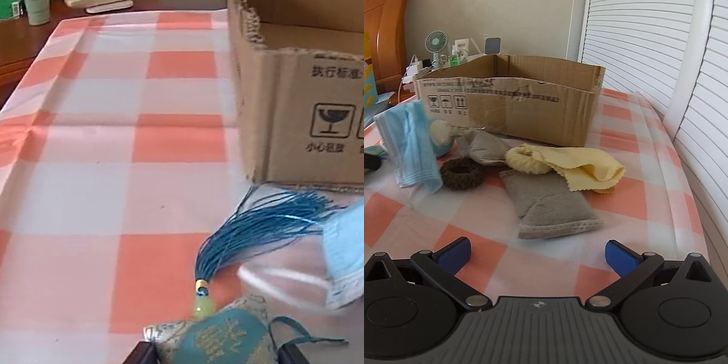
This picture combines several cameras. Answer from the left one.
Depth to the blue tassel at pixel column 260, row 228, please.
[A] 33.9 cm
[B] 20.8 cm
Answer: B
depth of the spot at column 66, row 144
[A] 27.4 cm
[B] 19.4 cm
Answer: A
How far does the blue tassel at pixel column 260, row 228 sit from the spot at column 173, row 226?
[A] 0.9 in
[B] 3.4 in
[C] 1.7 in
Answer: C
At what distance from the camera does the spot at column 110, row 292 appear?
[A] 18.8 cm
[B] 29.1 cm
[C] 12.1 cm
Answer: A
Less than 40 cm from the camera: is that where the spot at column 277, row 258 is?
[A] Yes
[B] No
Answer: A
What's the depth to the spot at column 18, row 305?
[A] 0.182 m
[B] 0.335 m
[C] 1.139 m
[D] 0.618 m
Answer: A
